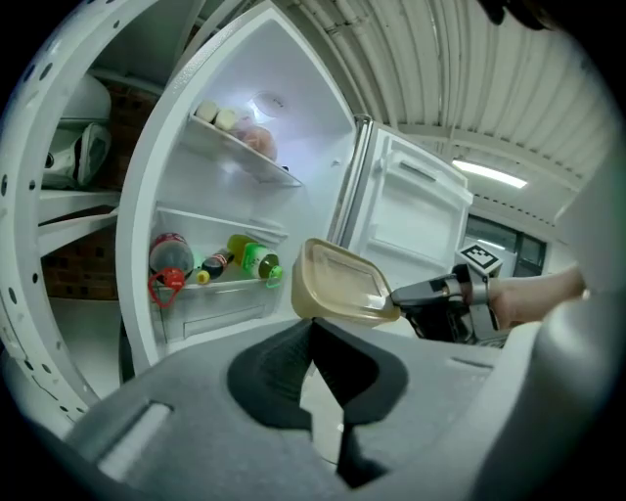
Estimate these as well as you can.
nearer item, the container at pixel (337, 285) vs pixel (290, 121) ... the container at pixel (337, 285)
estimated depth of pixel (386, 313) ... 180mm
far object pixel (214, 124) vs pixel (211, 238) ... pixel (211, 238)
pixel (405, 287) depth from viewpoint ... 200mm
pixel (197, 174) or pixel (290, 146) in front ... pixel (197, 174)
